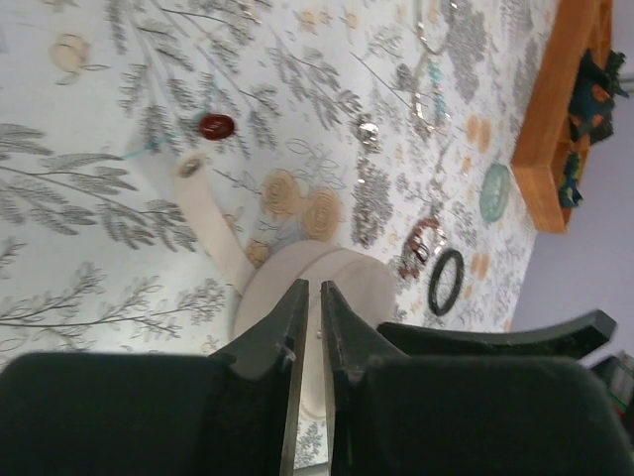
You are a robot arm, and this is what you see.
closer one? pixel (230, 98) / pixel (554, 35)

pixel (230, 98)

Which one is less deep in the scene, pixel (528, 206) or pixel (168, 216)?

pixel (168, 216)

Tell me whether pixel (446, 148) is closer to the camera than pixel (132, 261). (yes/no)

no

How far are pixel (168, 216) and pixel (554, 35) from each other?

approx. 63.2cm

Find the distance between pixel (434, 45) and the camera.

approx. 32.7cm

In the actual world, pixel (132, 261) is how far from pixel (230, 98)?

approx. 9.2cm

Can you measure pixel (528, 206) to pixel (446, 148)?

approx. 35.0cm

